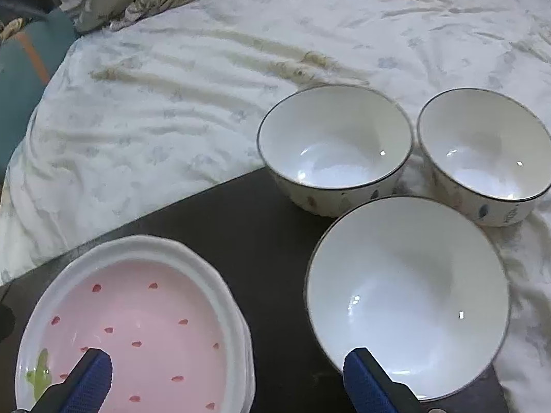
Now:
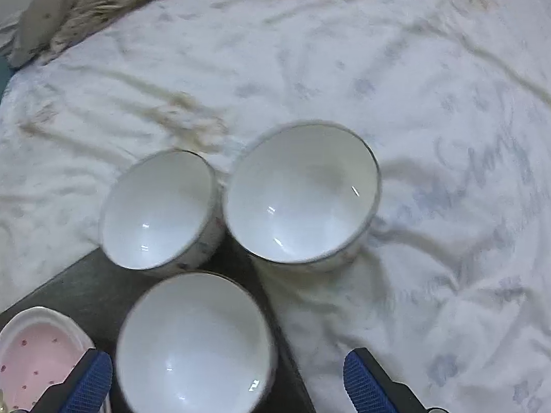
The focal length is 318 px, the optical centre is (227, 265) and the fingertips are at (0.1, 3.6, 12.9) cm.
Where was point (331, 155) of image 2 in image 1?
[498, 125]
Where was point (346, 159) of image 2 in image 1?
[509, 133]
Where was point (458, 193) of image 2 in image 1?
out of view
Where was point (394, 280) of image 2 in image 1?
out of view
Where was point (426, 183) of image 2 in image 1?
out of view
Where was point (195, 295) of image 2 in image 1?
[405, 224]
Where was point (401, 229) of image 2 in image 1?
out of view
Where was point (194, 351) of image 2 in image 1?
[392, 285]
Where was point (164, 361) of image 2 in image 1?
[354, 292]
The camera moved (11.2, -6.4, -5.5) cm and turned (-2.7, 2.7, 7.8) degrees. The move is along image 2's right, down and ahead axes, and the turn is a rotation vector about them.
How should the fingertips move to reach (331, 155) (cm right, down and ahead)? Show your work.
In image 1: (498, 125)
Lens distortion: too large to triangulate
Depth ~ 23.0 cm
Right of the camera ~ 8.2 cm
Down from the camera ~ -8.7 cm
From the fingertips = (right, down, depth) - fingertips = (8.2, -8.7, 23.0) - (0.1, 3.6, 12.9) = (8.1, -12.3, 10.1) cm
Between the fingers? no
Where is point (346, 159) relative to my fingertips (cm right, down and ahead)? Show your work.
In image 1: (509, 133)
Lens distortion: too large to triangulate
Depth ~ 21.8 cm
Right of the camera ~ 8.9 cm
Down from the camera ~ -8.0 cm
From the fingertips = (right, down, depth) - fingertips = (8.9, -8.0, 21.8) - (0.1, 3.6, 12.9) = (8.8, -11.6, 8.9) cm
Between the fingers? no
